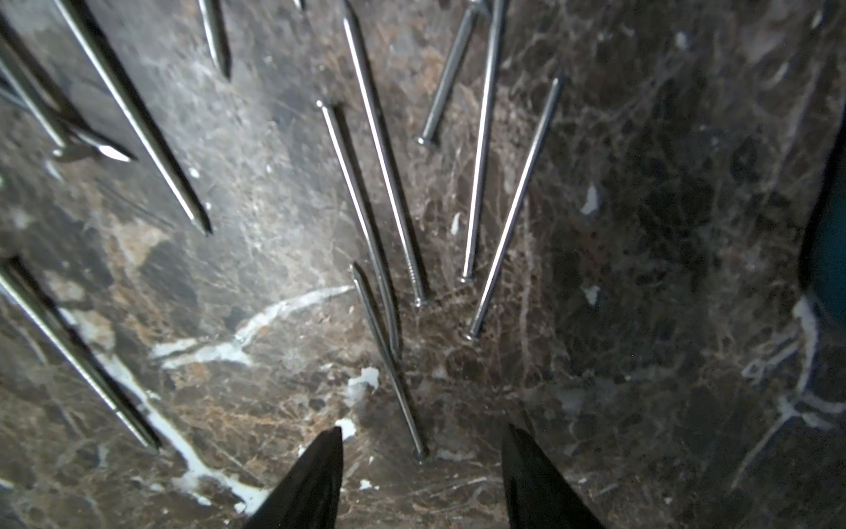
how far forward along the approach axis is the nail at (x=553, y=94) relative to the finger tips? Around 24 mm forward.
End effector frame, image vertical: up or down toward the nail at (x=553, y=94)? Up, in its own frame.
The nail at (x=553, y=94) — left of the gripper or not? nope
